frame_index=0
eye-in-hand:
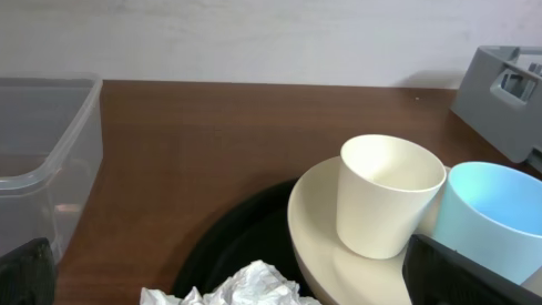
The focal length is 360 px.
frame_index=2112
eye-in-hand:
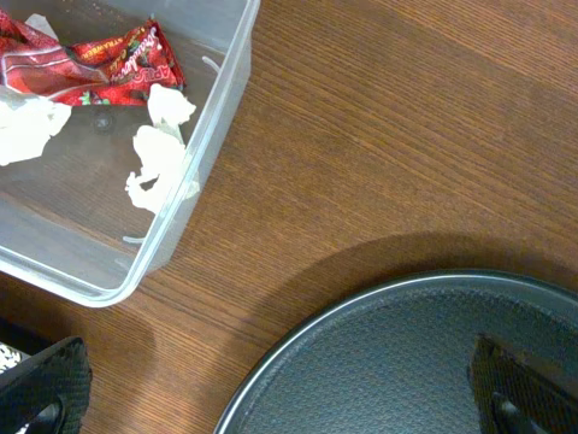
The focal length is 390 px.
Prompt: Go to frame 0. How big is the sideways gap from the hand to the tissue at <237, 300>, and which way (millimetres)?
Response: Right 4 mm.

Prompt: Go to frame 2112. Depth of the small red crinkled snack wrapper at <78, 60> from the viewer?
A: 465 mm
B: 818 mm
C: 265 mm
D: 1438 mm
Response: C: 265 mm

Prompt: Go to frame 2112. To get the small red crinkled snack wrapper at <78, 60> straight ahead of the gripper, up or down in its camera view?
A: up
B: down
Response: A: up

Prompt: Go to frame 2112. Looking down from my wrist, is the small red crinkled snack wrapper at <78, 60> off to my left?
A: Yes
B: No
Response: A: Yes

